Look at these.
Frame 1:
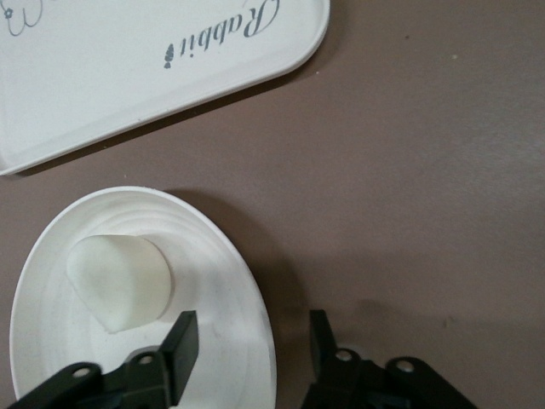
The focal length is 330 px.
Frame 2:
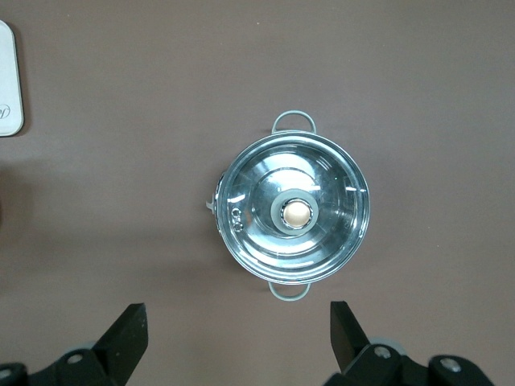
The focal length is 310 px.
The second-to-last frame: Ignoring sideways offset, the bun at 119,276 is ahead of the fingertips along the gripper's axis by 0.5 inches.
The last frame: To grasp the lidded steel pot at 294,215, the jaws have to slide right.
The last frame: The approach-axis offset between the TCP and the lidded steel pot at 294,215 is 10.8 inches.
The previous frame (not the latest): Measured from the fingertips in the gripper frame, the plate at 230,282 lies 0.6 inches left, 0.5 inches up and 1.0 inches forward.
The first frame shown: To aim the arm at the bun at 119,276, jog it 2.8 inches left and 0.8 inches up.
